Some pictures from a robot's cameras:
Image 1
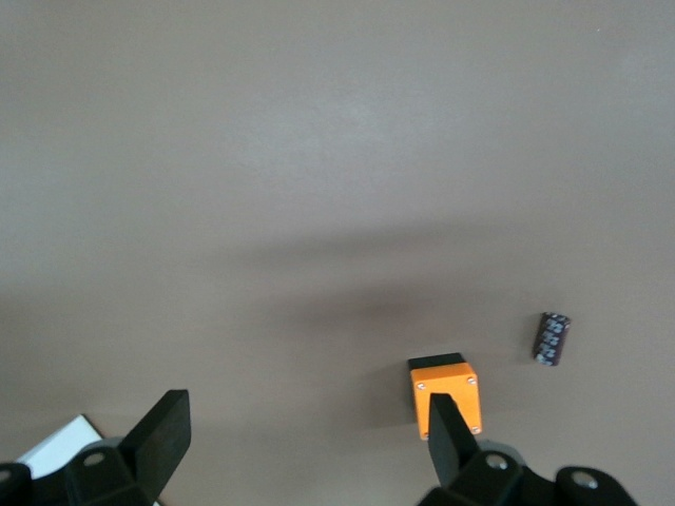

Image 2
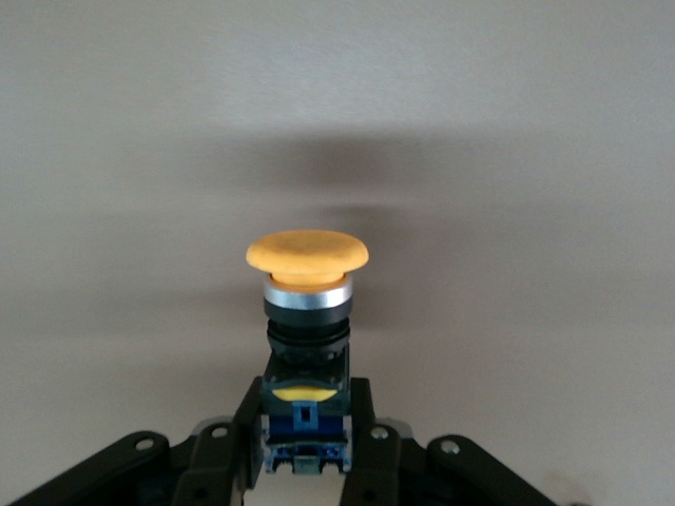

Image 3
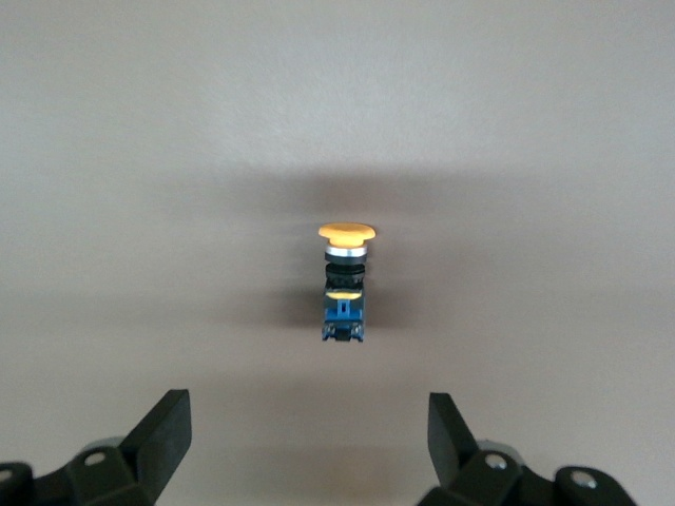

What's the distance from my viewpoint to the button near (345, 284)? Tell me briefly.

0.28 meters.

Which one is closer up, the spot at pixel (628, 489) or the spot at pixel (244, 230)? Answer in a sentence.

The spot at pixel (244, 230) is nearer the lens.

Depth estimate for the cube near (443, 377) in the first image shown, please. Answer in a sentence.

The camera is 0.48 meters from the cube near (443, 377) in the first image shown.

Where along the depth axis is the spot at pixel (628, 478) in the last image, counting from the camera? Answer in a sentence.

Its depth is about 0.35 meters.

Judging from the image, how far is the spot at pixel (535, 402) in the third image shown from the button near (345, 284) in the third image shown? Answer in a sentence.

They're about 0.20 meters apart.

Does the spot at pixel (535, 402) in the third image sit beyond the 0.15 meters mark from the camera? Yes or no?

yes

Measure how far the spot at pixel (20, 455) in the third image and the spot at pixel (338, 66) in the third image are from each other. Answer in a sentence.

The distance is about 0.42 meters.

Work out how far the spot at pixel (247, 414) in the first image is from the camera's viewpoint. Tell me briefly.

0.56 meters from the camera.

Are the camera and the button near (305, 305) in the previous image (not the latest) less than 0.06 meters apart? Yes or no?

no

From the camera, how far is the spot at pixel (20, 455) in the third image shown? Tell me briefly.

Close to 0.36 meters.

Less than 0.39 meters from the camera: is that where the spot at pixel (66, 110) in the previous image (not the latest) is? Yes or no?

yes

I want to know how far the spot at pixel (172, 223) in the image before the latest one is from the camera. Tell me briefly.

0.25 meters from the camera.

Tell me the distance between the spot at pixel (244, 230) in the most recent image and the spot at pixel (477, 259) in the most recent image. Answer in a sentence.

My estimate is 0.18 meters.

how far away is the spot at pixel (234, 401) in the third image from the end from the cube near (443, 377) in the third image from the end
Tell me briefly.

0.28 meters or so.

